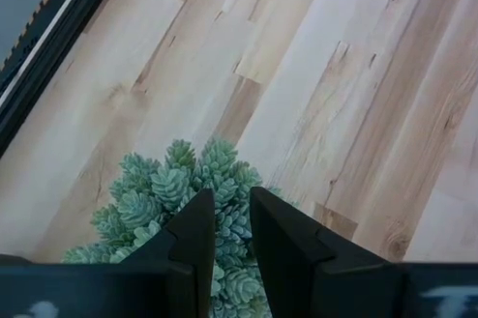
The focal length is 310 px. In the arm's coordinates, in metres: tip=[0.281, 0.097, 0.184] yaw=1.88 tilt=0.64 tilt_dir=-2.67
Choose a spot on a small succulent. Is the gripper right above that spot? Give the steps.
Small succulent: at (180, 187)
Spot straight below the gripper: (236, 217)
Error right in the image ≈ -0.031 m
Error up in the image ≈ 0.016 m
Image right, in the arm's axes = (cos(yaw), sin(yaw)) = (cos(1.88), sin(1.88)) = (-0.304, 0.953)
Image up, in the arm's axes = (-sin(yaw), cos(yaw)) = (-0.953, -0.304)
Move = error right × image right + error up × image up = -0.031 × (-0.304, 0.953) + 0.016 × (-0.953, -0.304) = (-0.006, -0.034) m
Goal = tip + move = (0.281, 0.097) + (-0.006, -0.034) = (0.275, 0.063) m
Length of the move = √((-0.006)² + (-0.034)²) = 0.035 m
Lined up (within 0.02 m)? 0.035 ≥ 0.02, so no
